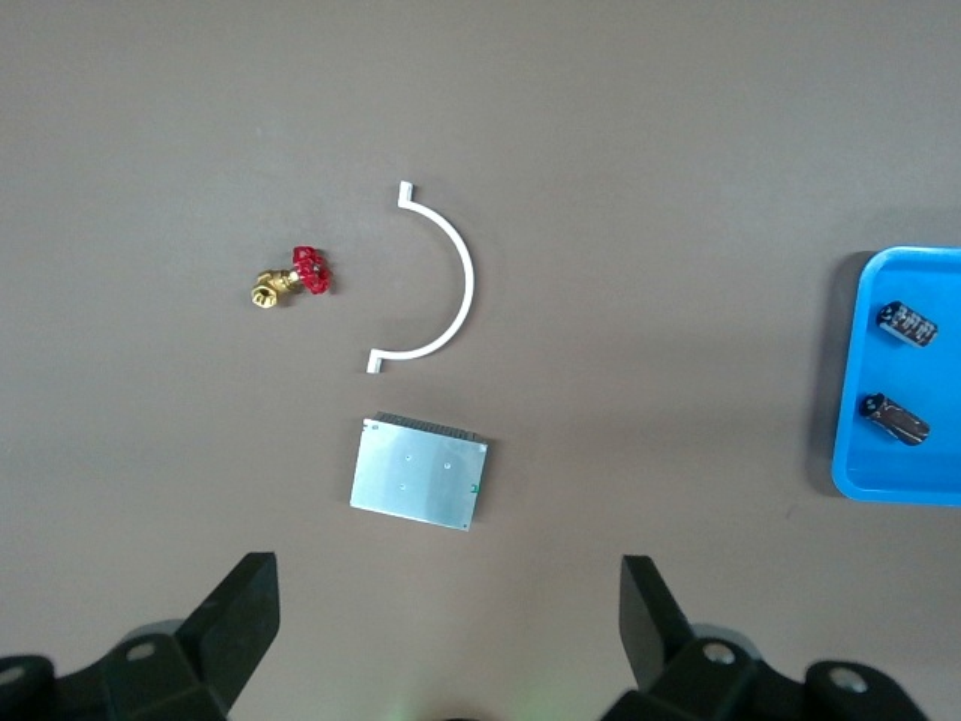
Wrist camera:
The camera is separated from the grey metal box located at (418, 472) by 24 inches.
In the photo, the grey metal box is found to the left of the gripper.
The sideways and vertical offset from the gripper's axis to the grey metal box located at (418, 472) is 2 inches left and 3 inches down.
